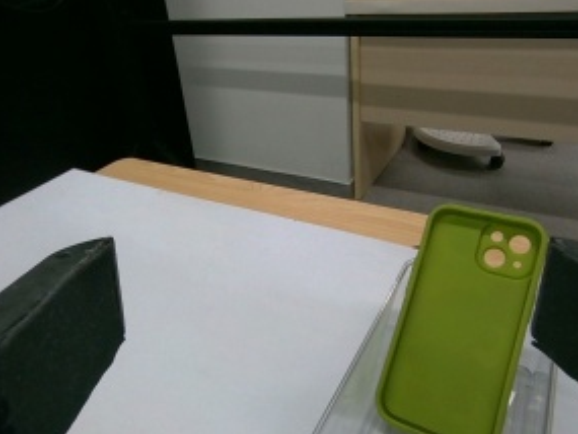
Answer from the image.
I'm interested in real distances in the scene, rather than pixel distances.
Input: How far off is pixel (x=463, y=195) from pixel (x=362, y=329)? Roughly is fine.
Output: Looks like 148 cm.
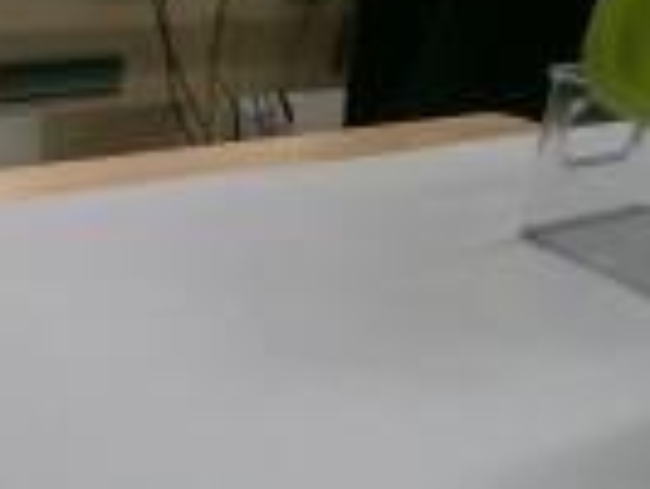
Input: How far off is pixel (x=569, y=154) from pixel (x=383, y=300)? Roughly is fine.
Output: Looks like 12 cm.
